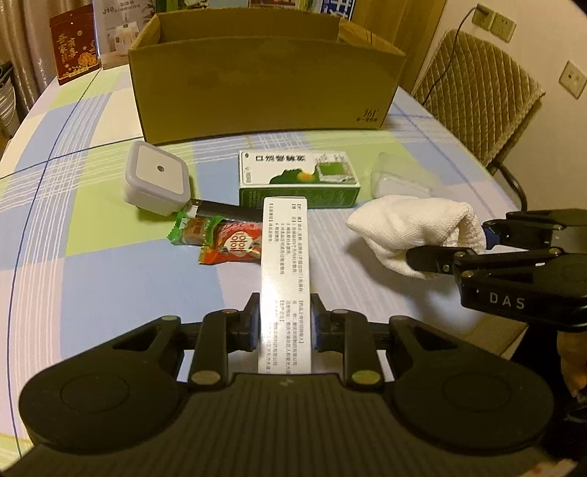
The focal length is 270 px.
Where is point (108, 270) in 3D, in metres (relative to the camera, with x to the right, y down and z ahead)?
(-0.154, 0.032, 0.198)

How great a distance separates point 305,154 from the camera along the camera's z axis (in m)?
0.270

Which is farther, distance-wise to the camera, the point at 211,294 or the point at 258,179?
the point at 258,179

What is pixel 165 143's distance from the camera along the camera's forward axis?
0.303 meters

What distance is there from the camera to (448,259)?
0.156 meters

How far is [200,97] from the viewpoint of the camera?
264 mm

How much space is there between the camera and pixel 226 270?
21.7 cm

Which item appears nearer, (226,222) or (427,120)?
(226,222)

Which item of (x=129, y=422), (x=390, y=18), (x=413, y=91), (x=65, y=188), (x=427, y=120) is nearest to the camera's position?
(x=129, y=422)

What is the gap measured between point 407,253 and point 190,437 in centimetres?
18.2

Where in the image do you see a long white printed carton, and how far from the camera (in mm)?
(285,279), 139 mm

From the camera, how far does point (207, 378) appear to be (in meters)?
0.060

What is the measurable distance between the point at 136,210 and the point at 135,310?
10.3 cm

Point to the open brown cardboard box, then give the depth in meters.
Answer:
[264, 81], 0.270 meters

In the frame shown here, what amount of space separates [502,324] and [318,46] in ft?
1.186

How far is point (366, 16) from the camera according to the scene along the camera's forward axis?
63.6 cm

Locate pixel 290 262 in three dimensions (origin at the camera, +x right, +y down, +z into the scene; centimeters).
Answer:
(0.2, 1.5, 14.3)

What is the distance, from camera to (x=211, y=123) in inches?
11.81

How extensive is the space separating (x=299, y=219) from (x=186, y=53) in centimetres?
21.0
